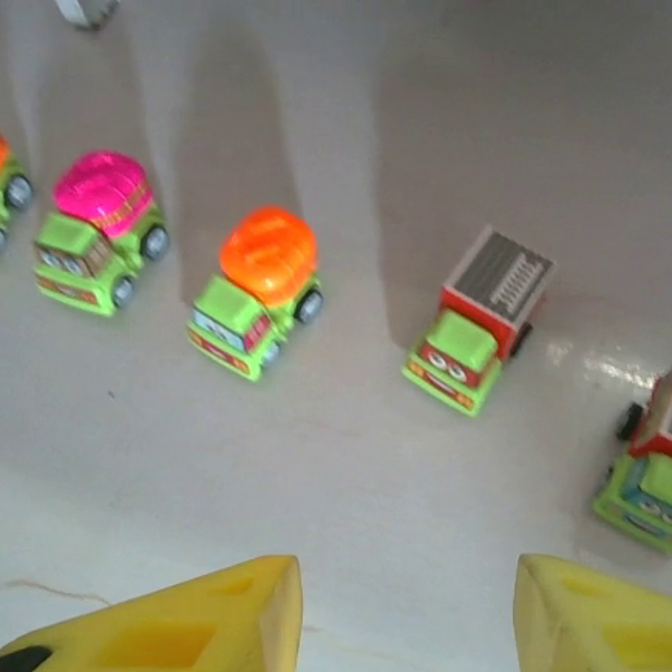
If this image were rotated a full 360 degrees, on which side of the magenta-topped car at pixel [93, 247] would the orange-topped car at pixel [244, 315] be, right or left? right
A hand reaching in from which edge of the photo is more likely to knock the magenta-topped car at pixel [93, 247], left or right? left
